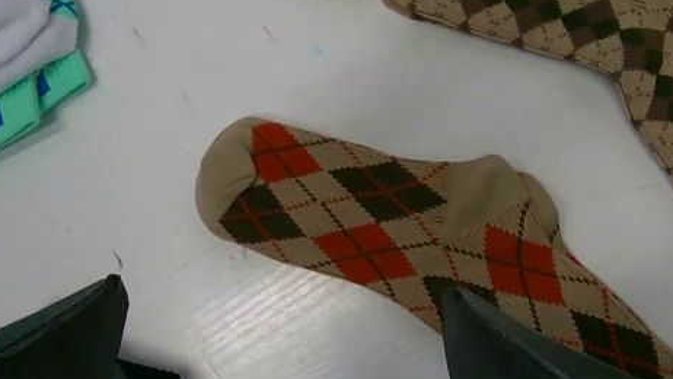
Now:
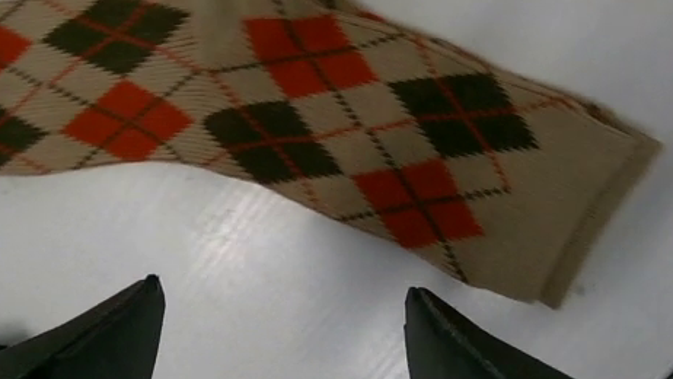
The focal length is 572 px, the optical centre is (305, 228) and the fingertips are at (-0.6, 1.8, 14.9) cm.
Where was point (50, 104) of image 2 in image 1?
[316, 216]
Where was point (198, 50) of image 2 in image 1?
[443, 228]
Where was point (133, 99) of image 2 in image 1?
[377, 240]
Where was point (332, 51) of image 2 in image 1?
[540, 272]
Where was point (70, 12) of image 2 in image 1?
[359, 162]
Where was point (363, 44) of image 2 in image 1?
[564, 277]
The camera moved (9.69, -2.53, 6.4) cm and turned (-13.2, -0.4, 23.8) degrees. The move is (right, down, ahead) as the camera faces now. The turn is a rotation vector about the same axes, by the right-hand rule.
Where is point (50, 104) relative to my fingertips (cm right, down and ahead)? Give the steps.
Match in image 1: (316, 216)
Lens distortion: small
Without the rotation = (316, 216) rotated by (13.2, 0.4, -23.8) degrees = (287, 81)
Disparity in x = 287 - 50 = 237 px
Pixels from centre = 287 - 305 = -18 px
Depth = (focal length * move right - pixels from centre * move ahead) / disparity = (572 * 9.69 - (-18) * 6.4) / 237 = (5542.68 - (-115.2)) / 237 = 5657.88 / 237 = 23.9 cm
Right of the camera = (x - centre x) * depth / focal length = (50 - 305) * 23.9 / 572 = -10.7 cm
Down from the camera = (y - centre y) * depth / focal length = (104 - 228) * 23.9 / 572 = -5.2 cm
From the fingertips = (right, down, depth) - fingertips = (-10.7, -5.2, 23.9) - (-0.6, 1.8, 14.9) = (-10.1, -7.0, 9.0) cm
Between the fingers? no
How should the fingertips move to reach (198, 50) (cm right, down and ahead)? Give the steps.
Match in image 1: (443, 228)
Lens distortion: small
Without the rotation = (443, 228) rotated by (13.2, 0.4, -23.8) degrees = (412, 38)
Disparity in x = 412 - 198 = 214 px
Pixels from centre = 412 - 305 = 107 px
Depth = (focal length * move right - pixels from centre * move ahead) / disparity = (572 * 9.69 - 107 * 6.4) / 214 = (5542.68 - 684.8) / 214 = 4857.88 / 214 = 22.7 cm
Right of the camera = (x - centre x) * depth / focal length = (198 - 305) * 22.7 / 572 = -4.2 cm
Down from the camera = (y - centre y) * depth / focal length = (50 - 228) * 22.7 / 572 = -7.1 cm
From the fingertips = (right, down, depth) - fingertips = (-4.2, -7.1, 22.7) - (-0.6, 1.8, 14.9) = (-3.6, -8.9, 7.8) cm
Between the fingers? no
